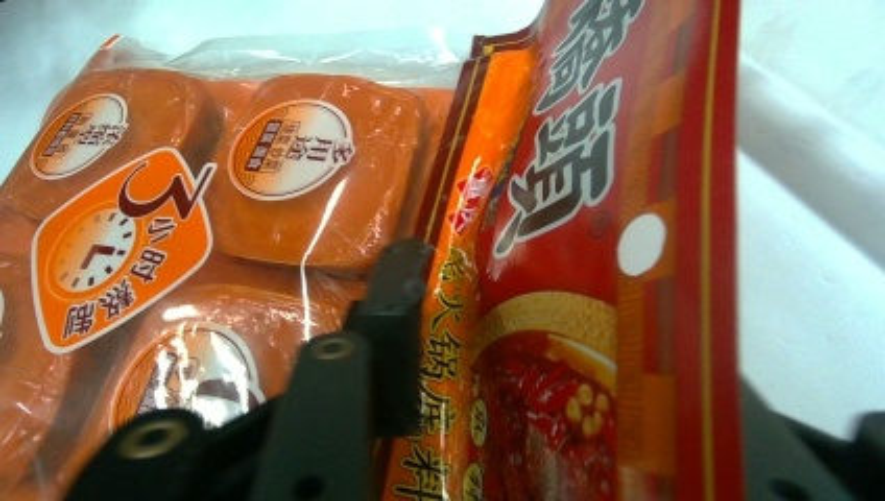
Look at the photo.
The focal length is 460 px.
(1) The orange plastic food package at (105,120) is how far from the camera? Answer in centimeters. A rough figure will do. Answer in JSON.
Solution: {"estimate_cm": 14}
